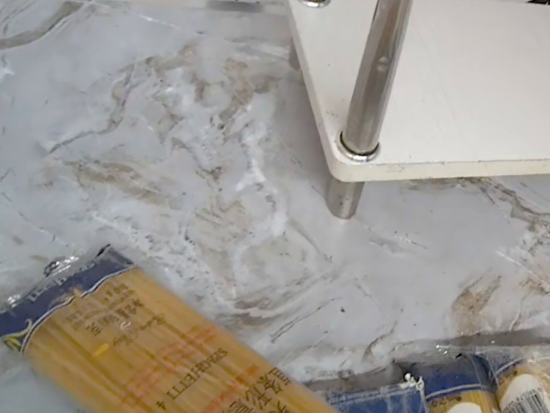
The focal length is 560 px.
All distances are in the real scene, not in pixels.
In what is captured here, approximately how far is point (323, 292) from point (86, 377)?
15.3 centimetres

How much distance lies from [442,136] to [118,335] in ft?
0.816

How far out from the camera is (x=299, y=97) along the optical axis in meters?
0.514

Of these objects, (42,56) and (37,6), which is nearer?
(42,56)

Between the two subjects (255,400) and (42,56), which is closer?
(255,400)

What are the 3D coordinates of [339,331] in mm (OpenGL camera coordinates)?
(45, -81, -378)

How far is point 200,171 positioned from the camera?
1.483 feet

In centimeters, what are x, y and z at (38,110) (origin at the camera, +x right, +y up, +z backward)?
(-16.2, 6.1, -47.3)

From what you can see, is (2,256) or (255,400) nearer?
(255,400)

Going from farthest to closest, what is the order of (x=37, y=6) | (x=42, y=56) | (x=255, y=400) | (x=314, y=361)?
(x=37, y=6) > (x=42, y=56) > (x=314, y=361) > (x=255, y=400)

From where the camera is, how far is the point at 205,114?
19.25 inches

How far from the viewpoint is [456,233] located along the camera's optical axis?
438mm

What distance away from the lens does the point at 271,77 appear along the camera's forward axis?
52.5 centimetres

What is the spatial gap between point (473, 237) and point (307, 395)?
0.207m

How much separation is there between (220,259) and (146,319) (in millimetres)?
80

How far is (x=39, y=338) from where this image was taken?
333 mm

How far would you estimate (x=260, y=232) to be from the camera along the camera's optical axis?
0.421 meters

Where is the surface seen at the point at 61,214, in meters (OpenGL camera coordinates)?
(-0.133, -0.008, -0.418)

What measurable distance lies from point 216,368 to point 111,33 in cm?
32.0

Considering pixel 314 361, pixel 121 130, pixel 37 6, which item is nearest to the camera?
pixel 314 361

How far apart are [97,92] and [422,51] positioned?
0.839 feet

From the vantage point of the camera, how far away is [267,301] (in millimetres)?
387

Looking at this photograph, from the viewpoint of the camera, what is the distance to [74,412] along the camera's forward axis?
339 millimetres
